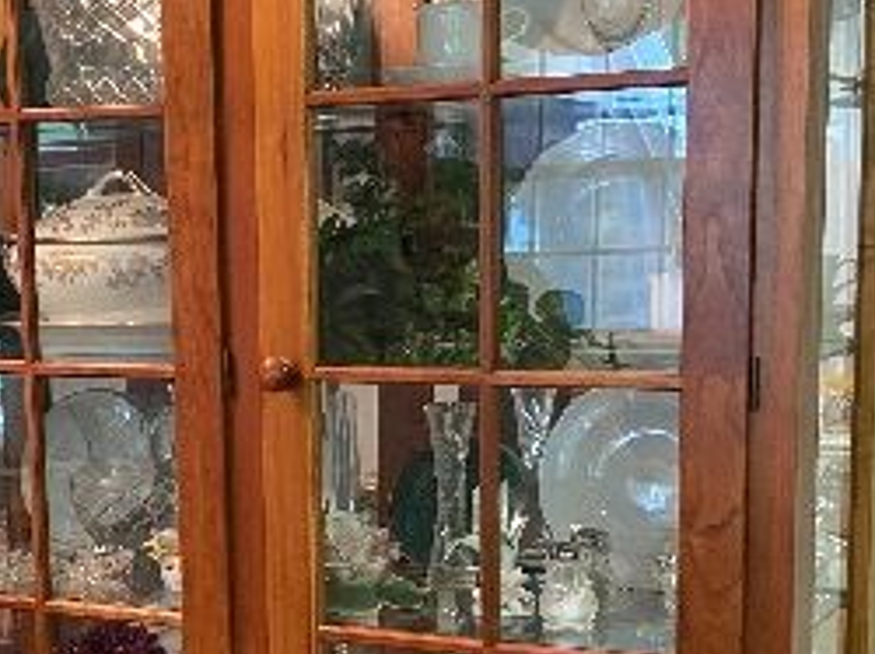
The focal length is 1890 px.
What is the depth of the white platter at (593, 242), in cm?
170.5
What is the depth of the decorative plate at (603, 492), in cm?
177.0
